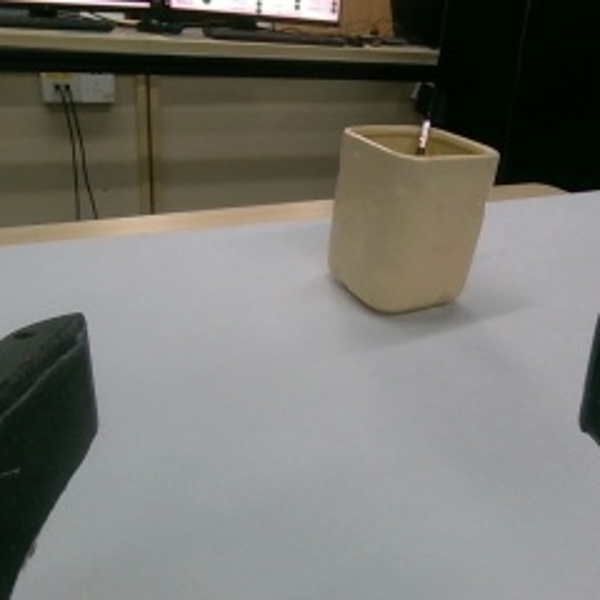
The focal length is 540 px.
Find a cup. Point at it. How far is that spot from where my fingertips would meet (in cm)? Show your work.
Where the fingertips would meet: at (332, 336), depth ≈ 11.4 cm
Cup: at (411, 196), depth ≈ 31.9 cm
Ahead = object depth - fingertip depth = 31.9 - 11.4 = 20.5 cm
Right of the fingertips ≈ 6.4 cm
Down from the fingertips ≈ -6.9 cm
Distance = sqrt(ahead^2 + right^2 + down^2) = sqrt(20.5^2 + 6.4^2 + (-6.9)^2) = 22.6 cm
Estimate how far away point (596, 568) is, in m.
0.21
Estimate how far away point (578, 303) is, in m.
0.41
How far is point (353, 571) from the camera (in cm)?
19.8
